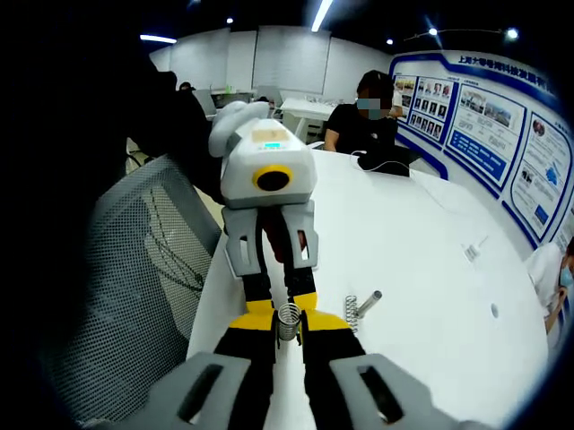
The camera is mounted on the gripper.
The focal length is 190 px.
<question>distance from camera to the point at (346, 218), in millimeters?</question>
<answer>383</answer>
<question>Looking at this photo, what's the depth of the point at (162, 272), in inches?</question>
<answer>7.7</answer>
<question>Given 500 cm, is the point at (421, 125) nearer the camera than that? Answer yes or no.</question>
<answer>Yes</answer>
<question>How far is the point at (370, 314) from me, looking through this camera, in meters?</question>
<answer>0.223</answer>
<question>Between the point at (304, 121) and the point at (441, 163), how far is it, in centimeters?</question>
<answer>210.1</answer>
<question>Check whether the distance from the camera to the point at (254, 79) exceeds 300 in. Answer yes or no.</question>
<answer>No</answer>
